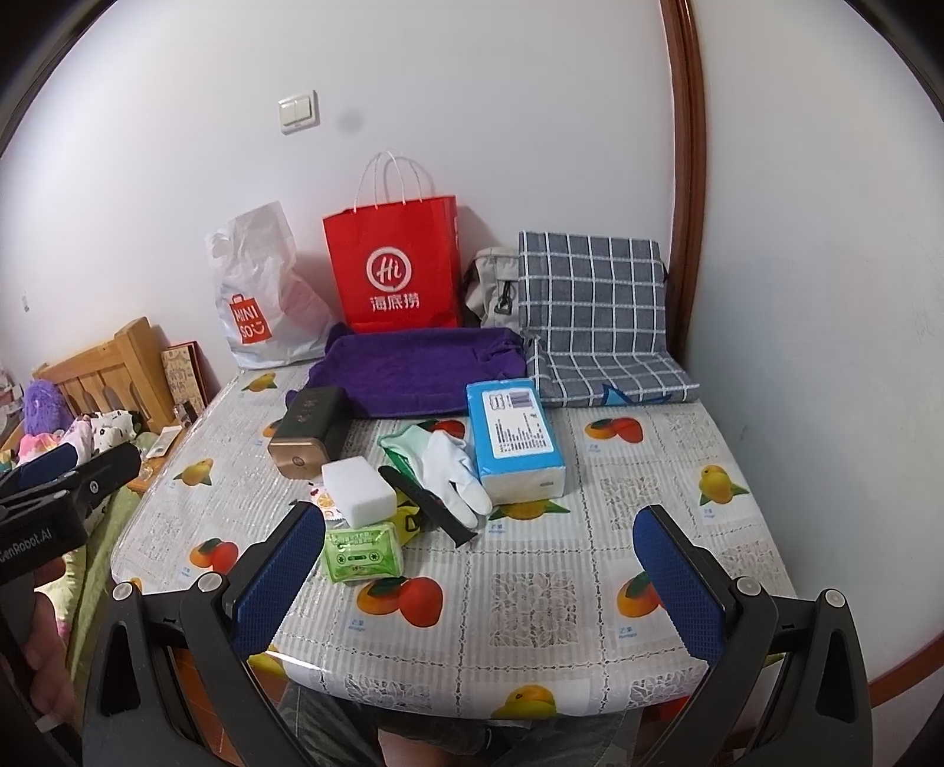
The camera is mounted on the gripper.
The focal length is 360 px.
Between the white sponge and the grey checked cushion at (591, 294), the tinier object in reality is the white sponge.
the depth move for the grey checked cushion at (591, 294) to reach the blue tissue box at (519, 459), relative to the camera, is closer
The white sponge, when compared with the blue tissue box at (519, 459) in the photo, sits on the left.
Vertical direction in the photo, the white sponge to the grey checked cushion at (591, 294): up.
In the photo, the grey checked cushion at (591, 294) appears, relative to the white sponge, more to the right.
To reach the blue tissue box at (519, 459), the green tissue pack would have to move horizontally in the image, toward the right.
Vertical direction in the photo, the green tissue pack to the grey checked cushion at (591, 294): up.
